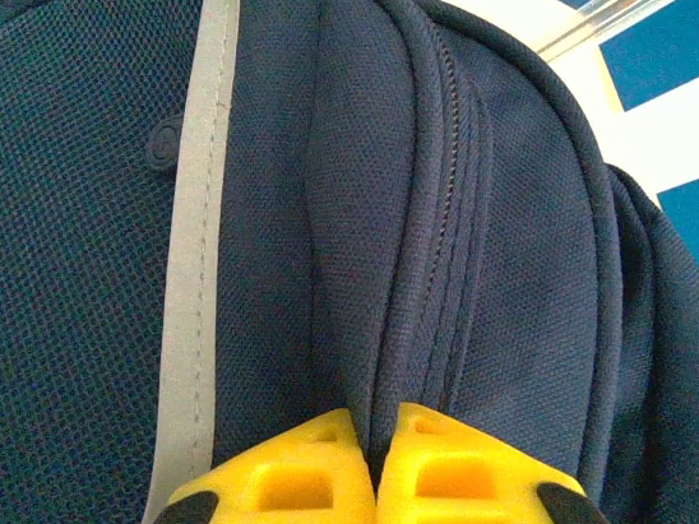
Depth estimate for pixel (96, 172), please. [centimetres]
about 10.2 centimetres
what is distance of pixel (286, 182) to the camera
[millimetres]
about 94 millimetres
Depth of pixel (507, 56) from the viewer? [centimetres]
about 11.2 centimetres
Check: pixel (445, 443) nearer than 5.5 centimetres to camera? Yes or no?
no
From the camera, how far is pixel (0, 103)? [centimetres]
about 10.7 centimetres
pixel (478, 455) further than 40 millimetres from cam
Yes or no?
yes
